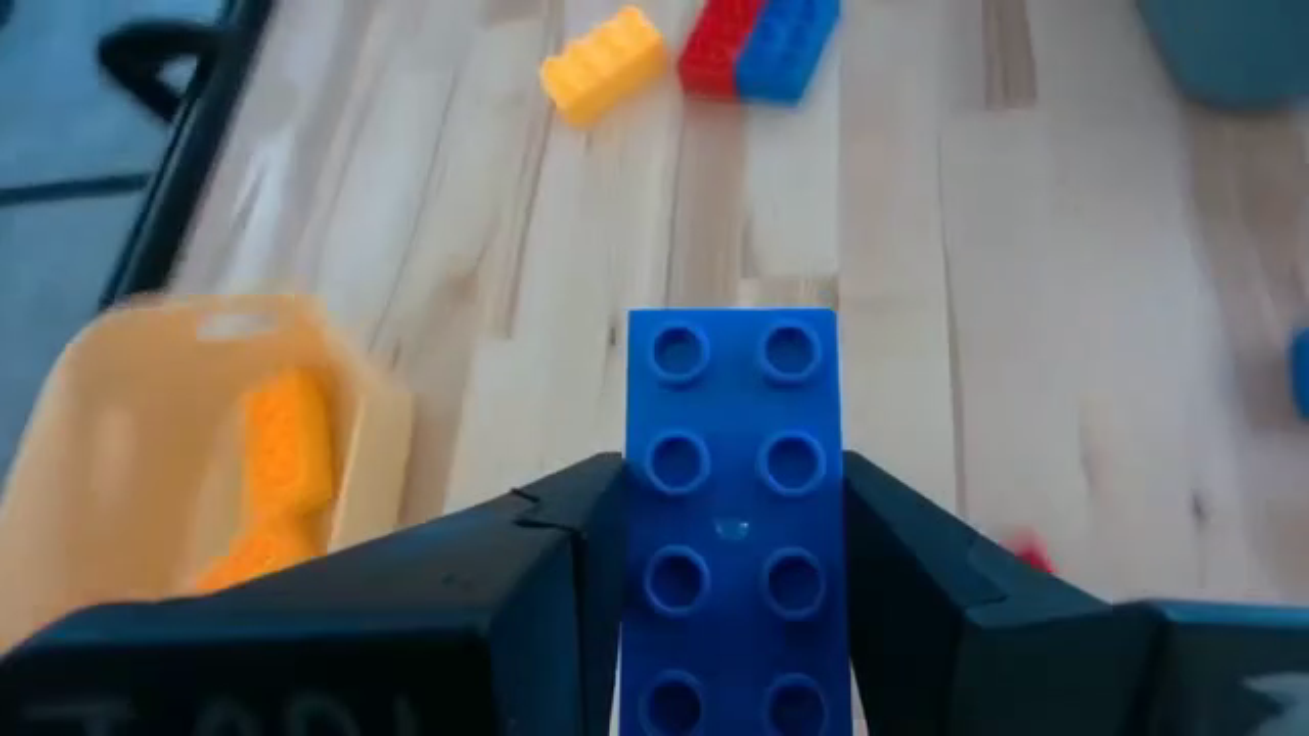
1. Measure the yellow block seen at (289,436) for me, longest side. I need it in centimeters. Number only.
6.8
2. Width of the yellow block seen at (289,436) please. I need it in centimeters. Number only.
3.6
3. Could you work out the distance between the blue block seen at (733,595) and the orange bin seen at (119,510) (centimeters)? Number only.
32.6
